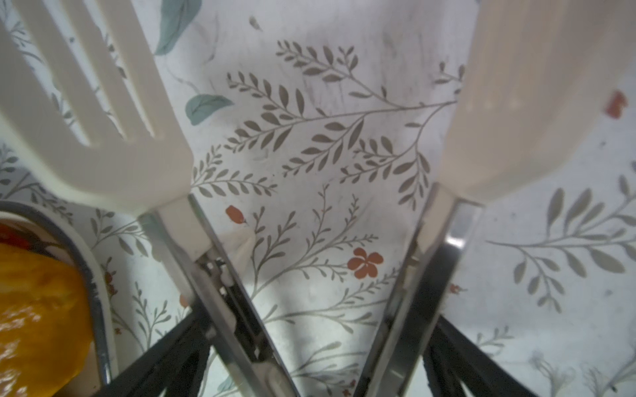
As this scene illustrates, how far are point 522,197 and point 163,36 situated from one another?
16.8cm

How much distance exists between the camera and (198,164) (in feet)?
0.347

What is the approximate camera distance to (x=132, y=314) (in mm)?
120

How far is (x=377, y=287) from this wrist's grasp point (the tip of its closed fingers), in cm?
3.0

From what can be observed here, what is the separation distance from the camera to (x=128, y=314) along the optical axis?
4.72 inches

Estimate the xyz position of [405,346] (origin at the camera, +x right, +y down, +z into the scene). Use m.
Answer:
(0.026, 0.040, 0.063)

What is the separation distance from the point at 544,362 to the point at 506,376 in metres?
0.056

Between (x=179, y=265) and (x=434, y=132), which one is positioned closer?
(x=179, y=265)

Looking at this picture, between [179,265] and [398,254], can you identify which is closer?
[179,265]

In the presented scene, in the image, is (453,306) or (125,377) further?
(453,306)

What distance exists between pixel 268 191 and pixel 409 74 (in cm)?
7.5

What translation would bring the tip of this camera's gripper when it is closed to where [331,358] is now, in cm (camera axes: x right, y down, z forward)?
(0.7, 2.4, 1.3)

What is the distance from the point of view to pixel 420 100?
0.090 meters

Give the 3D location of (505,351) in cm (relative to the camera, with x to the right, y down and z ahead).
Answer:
(8.3, 6.4, 9.7)

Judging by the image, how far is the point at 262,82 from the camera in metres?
0.098

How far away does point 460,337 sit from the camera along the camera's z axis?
0.078 meters

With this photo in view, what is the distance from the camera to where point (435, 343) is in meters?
0.088

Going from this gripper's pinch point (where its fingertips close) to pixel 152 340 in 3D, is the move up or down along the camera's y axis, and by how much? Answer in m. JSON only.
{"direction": "down", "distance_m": 0.023}

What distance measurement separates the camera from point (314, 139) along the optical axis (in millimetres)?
98

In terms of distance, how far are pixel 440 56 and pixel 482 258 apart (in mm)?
79

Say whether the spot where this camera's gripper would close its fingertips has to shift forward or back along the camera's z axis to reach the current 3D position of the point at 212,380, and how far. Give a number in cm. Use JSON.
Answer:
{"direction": "forward", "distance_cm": 2.3}

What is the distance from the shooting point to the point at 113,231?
116 millimetres

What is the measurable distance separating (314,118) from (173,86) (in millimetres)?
68

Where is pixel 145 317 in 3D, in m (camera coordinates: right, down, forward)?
(-0.091, 0.061, 0.119)
